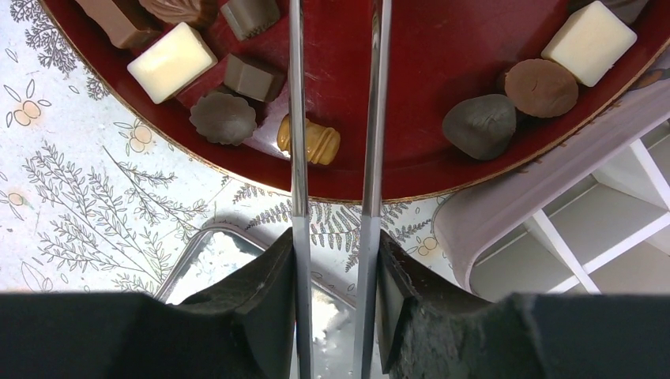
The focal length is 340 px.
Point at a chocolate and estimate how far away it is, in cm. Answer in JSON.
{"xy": [540, 84], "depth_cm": 15.6}
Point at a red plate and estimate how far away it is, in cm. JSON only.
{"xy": [459, 39], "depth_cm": 16.6}
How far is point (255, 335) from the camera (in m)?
0.069
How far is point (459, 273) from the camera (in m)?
0.154
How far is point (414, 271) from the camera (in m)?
0.095
